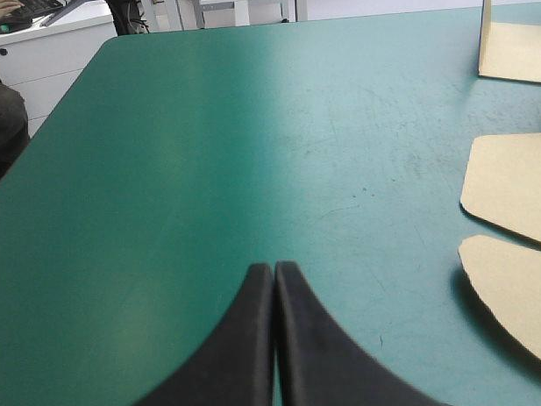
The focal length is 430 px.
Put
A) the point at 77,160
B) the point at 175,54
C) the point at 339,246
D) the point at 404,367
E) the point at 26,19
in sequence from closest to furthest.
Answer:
1. the point at 404,367
2. the point at 339,246
3. the point at 77,160
4. the point at 175,54
5. the point at 26,19

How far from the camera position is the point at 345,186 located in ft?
1.304

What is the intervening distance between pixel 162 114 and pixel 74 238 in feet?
0.660

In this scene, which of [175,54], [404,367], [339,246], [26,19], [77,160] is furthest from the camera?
[26,19]

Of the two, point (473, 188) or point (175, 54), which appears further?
point (175, 54)

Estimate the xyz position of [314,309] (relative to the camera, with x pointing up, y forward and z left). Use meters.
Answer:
(-0.022, 0.091, -0.009)

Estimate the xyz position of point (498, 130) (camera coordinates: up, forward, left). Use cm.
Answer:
(7.4, 44.2, -23.2)

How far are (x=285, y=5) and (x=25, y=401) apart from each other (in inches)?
104.99

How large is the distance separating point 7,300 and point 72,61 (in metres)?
1.259

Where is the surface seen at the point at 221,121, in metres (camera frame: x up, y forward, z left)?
(0.095, 0.497, 0.057)

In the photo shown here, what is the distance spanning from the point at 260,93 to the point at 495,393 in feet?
1.312

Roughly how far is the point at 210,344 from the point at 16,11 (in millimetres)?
1615

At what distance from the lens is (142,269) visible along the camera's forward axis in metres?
0.345

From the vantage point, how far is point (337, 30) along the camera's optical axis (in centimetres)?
66.3

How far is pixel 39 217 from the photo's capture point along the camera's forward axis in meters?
0.401

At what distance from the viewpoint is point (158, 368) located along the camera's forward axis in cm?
28.4

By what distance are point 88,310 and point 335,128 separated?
0.296 m

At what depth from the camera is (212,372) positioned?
0.233 ft

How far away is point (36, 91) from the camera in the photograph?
4.625ft

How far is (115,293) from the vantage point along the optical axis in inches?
13.02

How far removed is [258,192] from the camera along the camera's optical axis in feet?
1.316

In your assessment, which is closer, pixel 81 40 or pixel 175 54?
pixel 175 54

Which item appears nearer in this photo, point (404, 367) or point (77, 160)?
point (404, 367)
